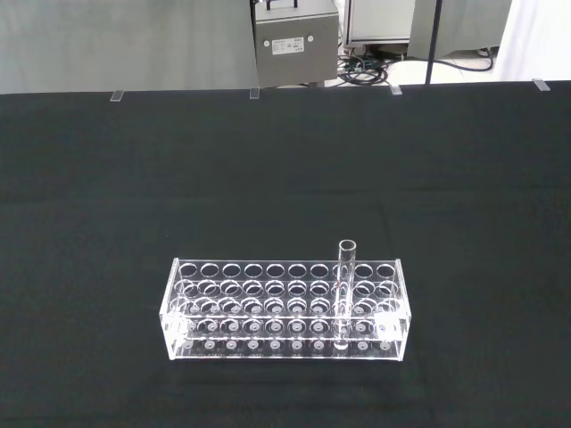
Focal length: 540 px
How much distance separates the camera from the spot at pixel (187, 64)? roughly 58.8 in
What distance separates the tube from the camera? roughly 21.7 in
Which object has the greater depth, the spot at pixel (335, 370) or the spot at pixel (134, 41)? the spot at pixel (134, 41)
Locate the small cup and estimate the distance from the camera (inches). no small cup in this image
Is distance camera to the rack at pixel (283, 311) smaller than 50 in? yes
